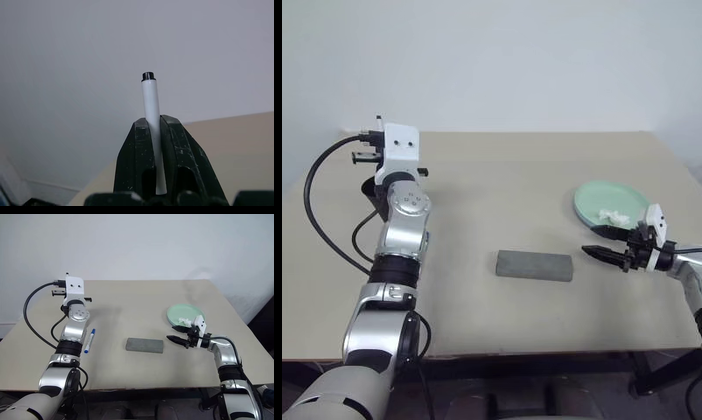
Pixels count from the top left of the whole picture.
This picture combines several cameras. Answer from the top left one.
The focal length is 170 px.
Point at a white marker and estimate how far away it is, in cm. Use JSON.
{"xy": [151, 111], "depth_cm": 9.1}
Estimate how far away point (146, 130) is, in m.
0.07
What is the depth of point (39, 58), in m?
0.81
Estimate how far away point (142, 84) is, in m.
0.09
